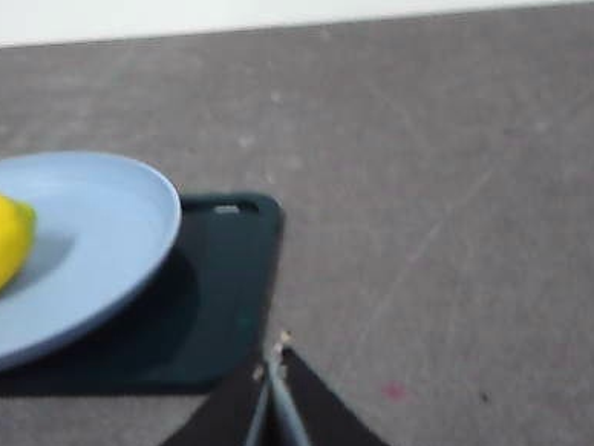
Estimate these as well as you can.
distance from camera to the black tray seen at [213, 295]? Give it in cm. roughly 35.9 centimeters
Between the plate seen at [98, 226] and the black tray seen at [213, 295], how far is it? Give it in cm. roughly 9.5 centimeters
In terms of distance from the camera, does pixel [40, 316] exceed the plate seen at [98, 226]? no
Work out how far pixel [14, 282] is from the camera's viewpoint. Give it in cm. roughly 37.1 centimeters
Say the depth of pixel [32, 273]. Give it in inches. roughly 14.9 inches
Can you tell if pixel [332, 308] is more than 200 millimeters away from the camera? yes
